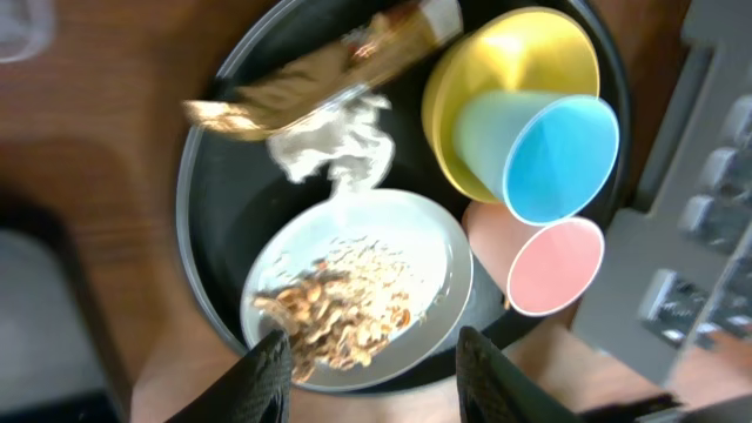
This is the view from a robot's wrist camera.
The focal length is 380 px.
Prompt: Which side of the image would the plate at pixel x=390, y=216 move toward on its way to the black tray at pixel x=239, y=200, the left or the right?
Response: Left

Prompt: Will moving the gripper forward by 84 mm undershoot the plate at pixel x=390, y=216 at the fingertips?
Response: Yep

